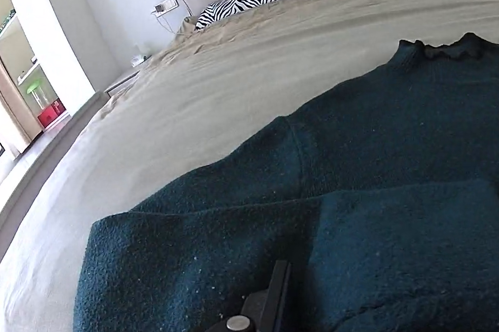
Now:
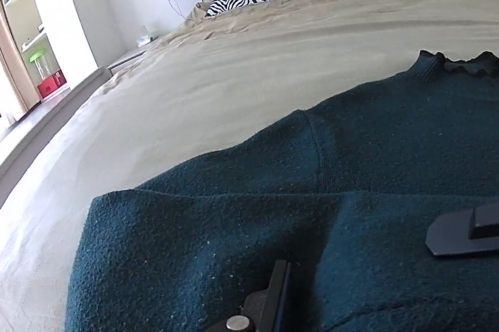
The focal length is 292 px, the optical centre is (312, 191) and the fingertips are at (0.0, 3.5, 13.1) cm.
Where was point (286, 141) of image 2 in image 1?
[270, 149]
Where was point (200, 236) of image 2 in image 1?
[188, 252]
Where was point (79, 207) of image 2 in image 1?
[83, 232]
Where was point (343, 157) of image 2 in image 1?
[325, 159]
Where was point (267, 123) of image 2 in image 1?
[252, 132]
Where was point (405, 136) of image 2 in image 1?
[386, 127]
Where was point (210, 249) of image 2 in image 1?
[196, 264]
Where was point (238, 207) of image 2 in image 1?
[223, 220]
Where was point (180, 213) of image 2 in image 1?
[171, 231]
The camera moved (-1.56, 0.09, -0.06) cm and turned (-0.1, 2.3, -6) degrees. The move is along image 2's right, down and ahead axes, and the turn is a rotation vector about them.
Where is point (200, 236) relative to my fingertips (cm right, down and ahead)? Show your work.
Same point in image 1: (188, 252)
Lens distortion: too large to triangulate
Depth by eye ≈ 13.6 cm
Right of the camera ≈ -5.6 cm
Down from the camera ≈ 2.2 cm
Offset = (right, down, depth) − fingertips = (-5.6, 2.2, 13.6) − (0.0, 3.5, 13.1) = (-5.6, -1.3, 0.5) cm
Between the fingers? no
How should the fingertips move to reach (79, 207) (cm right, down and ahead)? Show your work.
Same point in image 1: (83, 232)
Lens distortion: too large to triangulate
Depth by eye ≈ 21.7 cm
Right of the camera ≈ -22.8 cm
Down from the camera ≈ 1.6 cm
Offset = (right, down, depth) − fingertips = (-22.8, 1.6, 21.7) − (0.0, 3.5, 13.1) = (-22.8, -1.9, 8.6) cm
Between the fingers? no
